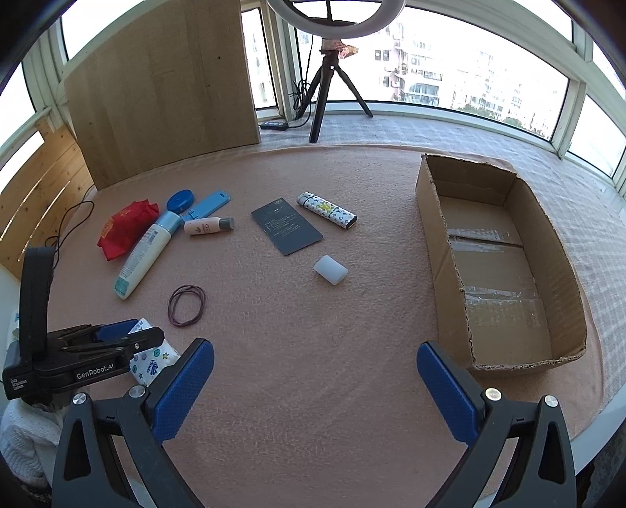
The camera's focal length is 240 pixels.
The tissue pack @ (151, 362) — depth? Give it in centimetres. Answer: approx. 18.3 cm
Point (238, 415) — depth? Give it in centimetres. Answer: approx. 18.0 cm
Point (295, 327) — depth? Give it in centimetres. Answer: approx. 22.3 cm
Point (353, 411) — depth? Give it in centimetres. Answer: approx. 17.7 cm
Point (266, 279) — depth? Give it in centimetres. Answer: approx. 25.6 cm
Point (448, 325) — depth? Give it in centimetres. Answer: approx. 17.8 cm
